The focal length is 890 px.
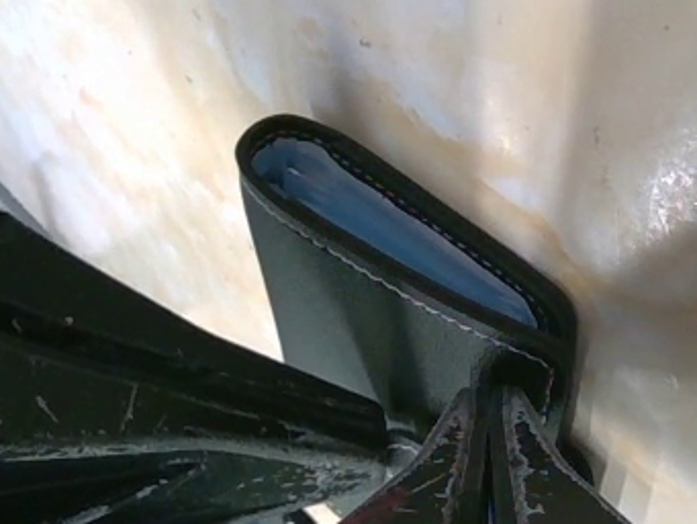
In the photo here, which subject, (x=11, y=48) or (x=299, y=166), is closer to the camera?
(x=299, y=166)

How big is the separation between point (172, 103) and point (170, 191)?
49 millimetres

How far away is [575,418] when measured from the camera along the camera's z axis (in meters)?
0.154

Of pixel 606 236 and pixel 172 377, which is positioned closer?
pixel 606 236

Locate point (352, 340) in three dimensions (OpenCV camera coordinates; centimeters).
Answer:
(0.1, 1.5, 17.5)

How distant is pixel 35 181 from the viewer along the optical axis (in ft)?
1.538

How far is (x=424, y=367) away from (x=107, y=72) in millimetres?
156

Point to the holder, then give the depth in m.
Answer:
(354, 265), 0.155 m

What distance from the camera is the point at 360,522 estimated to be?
3.51 inches

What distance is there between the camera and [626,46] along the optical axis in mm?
98

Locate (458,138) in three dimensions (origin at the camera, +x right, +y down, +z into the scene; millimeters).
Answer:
(17, -19, 137)

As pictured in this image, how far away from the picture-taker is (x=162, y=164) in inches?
10.88

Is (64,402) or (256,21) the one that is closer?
(64,402)

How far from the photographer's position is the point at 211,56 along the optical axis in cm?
20.0

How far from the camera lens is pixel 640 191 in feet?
0.357

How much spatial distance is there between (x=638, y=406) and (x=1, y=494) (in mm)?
99

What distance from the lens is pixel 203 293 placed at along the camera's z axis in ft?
1.051

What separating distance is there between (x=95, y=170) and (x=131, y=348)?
0.223 meters
